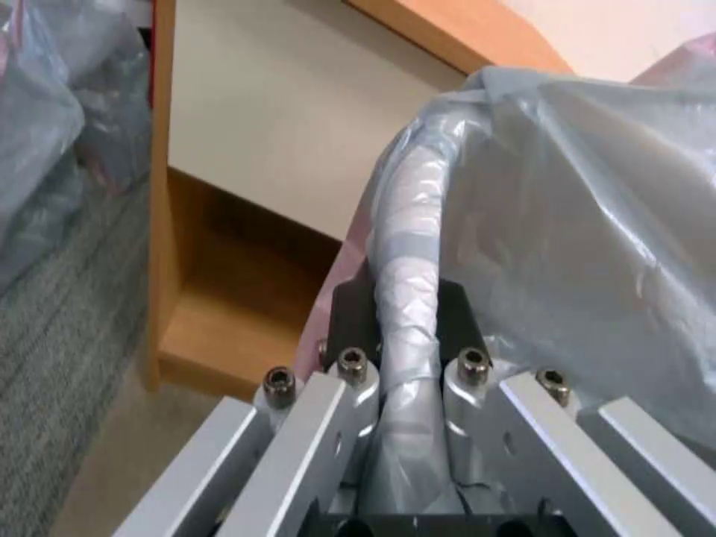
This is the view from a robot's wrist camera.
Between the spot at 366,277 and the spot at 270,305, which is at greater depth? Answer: spot at 270,305
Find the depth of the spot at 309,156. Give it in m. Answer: 0.295
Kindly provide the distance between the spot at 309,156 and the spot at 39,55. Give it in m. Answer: 0.492
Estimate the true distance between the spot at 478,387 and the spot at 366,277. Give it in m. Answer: 0.052
